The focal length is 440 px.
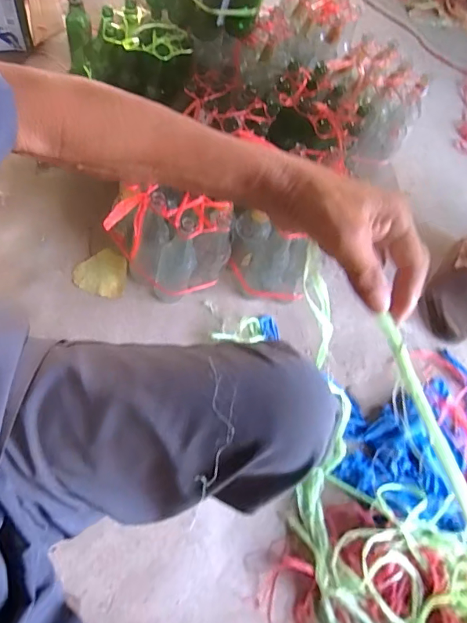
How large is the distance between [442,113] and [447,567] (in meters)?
1.05

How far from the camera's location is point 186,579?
0.77 m

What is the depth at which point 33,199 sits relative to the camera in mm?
927

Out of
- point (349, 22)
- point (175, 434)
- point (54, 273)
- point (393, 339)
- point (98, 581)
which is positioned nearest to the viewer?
point (393, 339)

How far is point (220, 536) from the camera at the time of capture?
2.599 feet

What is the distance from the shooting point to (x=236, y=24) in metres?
0.89

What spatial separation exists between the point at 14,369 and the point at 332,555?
59.3 centimetres

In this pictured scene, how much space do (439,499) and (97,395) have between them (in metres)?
0.65

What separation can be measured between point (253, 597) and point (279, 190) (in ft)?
2.23

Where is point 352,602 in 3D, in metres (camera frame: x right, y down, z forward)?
(0.156, 0.391, 0.763)

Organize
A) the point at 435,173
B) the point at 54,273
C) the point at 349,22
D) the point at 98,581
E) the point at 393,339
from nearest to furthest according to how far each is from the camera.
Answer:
the point at 393,339 < the point at 98,581 < the point at 54,273 < the point at 349,22 < the point at 435,173

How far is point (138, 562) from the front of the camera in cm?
76.5

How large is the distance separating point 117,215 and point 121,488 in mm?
368

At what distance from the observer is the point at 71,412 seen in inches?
16.21

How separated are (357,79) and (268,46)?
0.704 feet

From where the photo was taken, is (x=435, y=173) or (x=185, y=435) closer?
(x=185, y=435)

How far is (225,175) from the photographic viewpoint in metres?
0.32

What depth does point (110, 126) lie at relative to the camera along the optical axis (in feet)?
0.95

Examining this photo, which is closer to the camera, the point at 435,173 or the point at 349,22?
the point at 349,22

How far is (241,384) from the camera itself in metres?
0.40

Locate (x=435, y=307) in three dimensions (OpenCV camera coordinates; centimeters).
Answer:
(41.7, -2.6, 101.6)

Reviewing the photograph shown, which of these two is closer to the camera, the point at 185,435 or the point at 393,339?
the point at 393,339

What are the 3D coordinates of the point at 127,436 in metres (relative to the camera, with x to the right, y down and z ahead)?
(-0.095, 0.102, 0.404)
